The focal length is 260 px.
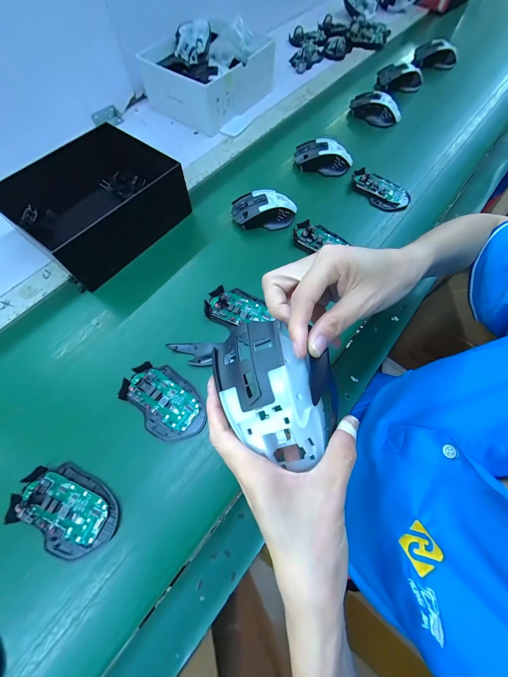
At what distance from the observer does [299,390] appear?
176 mm

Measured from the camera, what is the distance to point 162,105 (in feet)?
1.931

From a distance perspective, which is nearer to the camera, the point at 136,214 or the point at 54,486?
the point at 54,486

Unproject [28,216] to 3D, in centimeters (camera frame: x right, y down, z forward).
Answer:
(-36.2, -19.6, 41.9)

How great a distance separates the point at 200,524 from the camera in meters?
0.298

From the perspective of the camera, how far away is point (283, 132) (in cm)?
53.7

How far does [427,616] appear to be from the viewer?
17.6cm

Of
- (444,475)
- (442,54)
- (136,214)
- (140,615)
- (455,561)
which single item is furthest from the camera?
(442,54)

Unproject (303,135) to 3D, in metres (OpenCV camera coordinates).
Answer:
(0.106, -0.434, 0.558)

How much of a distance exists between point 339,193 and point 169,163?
306 mm

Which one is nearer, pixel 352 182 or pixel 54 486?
pixel 54 486

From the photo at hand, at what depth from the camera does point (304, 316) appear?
0.584 ft

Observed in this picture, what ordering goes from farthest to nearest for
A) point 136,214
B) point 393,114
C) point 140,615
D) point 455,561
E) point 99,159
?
point 393,114
point 99,159
point 136,214
point 140,615
point 455,561

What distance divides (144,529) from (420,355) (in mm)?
627

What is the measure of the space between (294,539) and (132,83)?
0.887 metres

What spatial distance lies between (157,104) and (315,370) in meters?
0.736

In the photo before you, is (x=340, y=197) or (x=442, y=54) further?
(x=442, y=54)

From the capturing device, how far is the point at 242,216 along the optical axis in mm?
451

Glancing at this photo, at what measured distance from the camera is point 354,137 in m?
0.603

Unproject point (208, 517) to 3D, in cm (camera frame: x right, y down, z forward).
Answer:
(-5.3, 20.7, 30.2)

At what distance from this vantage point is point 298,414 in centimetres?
17.2

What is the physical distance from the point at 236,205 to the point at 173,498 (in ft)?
1.512

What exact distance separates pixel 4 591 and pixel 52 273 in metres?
0.398
